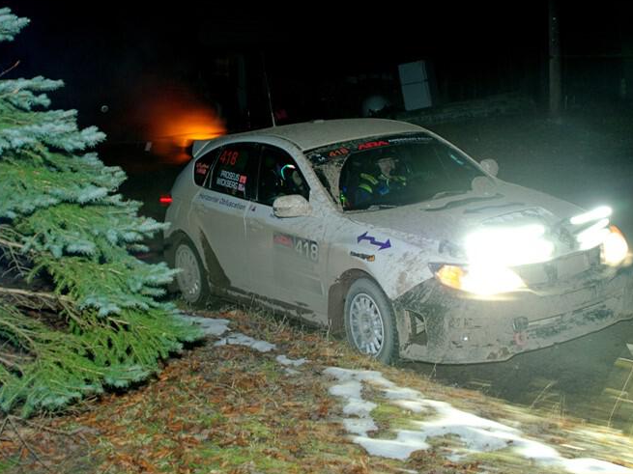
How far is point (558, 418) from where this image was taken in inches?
242

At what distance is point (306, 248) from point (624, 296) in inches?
98.9

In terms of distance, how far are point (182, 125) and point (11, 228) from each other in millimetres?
25408

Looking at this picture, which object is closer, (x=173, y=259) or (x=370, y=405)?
(x=370, y=405)

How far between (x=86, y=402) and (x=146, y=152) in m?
18.9

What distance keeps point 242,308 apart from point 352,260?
82.7 inches

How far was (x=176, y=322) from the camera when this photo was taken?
5698 mm

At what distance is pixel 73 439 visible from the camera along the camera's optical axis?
5652 mm

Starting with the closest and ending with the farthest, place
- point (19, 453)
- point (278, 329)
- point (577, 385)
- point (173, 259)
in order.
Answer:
point (19, 453)
point (577, 385)
point (278, 329)
point (173, 259)

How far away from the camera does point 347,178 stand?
824 cm

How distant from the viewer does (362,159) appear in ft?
27.5

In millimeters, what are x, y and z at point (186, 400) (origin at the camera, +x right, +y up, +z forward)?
(-848, -1062, 6292)

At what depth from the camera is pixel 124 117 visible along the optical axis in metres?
30.4

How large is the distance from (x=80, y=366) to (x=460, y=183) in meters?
4.26

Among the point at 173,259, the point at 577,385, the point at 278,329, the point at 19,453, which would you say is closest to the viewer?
the point at 19,453

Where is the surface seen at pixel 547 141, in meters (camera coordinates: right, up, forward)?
(3.86, 1.60, 16.29)

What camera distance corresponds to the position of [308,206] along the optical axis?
26.2 ft

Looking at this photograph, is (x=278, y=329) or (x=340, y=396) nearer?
(x=340, y=396)

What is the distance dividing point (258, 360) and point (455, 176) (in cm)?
263

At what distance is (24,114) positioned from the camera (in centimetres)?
525

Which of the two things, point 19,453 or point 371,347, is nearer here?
point 19,453

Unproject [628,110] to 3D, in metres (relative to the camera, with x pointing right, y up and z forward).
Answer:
(5.53, 2.24, 17.28)

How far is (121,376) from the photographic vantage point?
532 centimetres
